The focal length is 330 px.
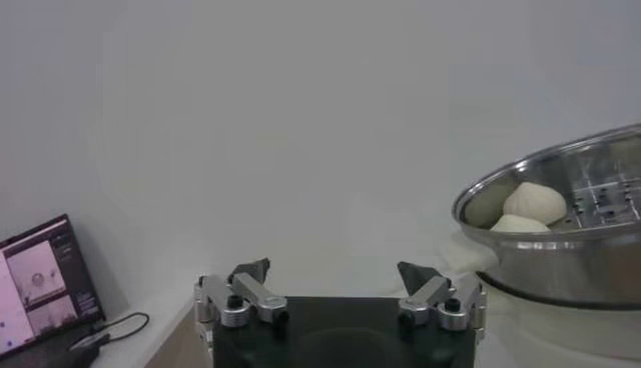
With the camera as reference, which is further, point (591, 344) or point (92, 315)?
point (92, 315)

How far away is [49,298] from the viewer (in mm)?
725

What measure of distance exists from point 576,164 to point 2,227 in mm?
1152

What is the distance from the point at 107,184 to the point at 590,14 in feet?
3.410

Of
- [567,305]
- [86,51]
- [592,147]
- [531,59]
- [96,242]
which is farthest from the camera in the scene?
[96,242]

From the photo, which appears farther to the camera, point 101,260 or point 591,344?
point 101,260

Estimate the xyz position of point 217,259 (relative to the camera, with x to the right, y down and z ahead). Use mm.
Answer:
(-237, 168, 747)

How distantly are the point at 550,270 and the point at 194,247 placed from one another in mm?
672

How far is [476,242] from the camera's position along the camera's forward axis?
0.372 meters

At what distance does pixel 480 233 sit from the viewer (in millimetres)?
353

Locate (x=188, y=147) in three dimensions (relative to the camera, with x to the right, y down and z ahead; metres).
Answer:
(-0.288, -0.082, 0.711)

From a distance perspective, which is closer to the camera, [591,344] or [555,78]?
[591,344]

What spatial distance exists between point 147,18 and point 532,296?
806mm

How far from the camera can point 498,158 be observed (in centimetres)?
67.1

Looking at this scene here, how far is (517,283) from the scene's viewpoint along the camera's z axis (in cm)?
33.5

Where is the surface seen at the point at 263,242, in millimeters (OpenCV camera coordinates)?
(-130, 127, 736)

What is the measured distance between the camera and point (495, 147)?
2.190 feet

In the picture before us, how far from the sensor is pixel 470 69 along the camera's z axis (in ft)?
2.120

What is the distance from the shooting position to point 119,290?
0.767 m

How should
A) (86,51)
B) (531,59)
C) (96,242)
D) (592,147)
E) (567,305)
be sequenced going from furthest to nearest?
(96,242) → (86,51) → (531,59) → (592,147) → (567,305)

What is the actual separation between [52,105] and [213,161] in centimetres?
37.5

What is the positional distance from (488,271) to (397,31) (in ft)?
1.604

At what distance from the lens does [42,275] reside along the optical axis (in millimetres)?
725
